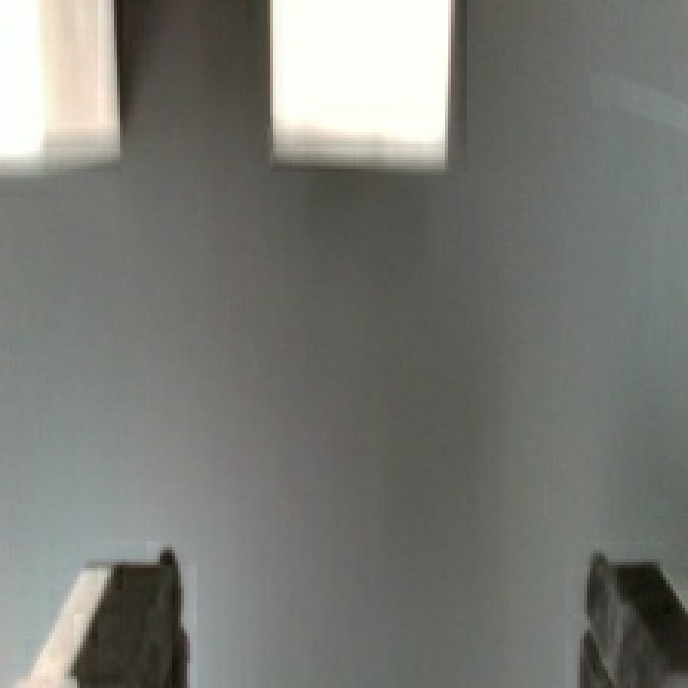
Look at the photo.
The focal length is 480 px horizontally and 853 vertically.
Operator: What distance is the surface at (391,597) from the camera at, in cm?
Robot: 13.2 cm.
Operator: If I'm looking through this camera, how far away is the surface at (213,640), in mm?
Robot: 134 mm.
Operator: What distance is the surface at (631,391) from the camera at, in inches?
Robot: 4.8 in.
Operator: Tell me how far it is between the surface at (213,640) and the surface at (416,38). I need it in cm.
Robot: 10.4 cm.
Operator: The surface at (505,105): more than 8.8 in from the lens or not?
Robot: Nope.
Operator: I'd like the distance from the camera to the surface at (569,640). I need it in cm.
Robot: 13.3 cm.
